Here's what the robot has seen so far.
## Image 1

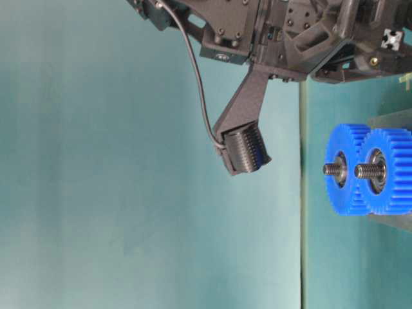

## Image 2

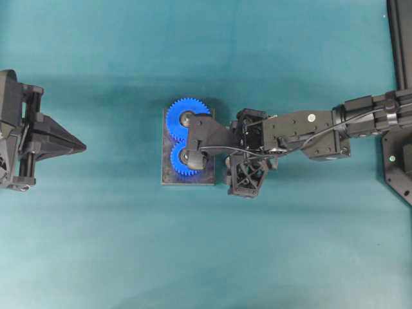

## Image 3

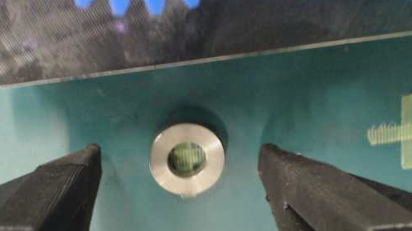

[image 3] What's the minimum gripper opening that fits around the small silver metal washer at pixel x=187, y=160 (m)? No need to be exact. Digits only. 0.02
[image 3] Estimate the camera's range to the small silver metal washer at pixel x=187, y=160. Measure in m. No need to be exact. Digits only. 0.17
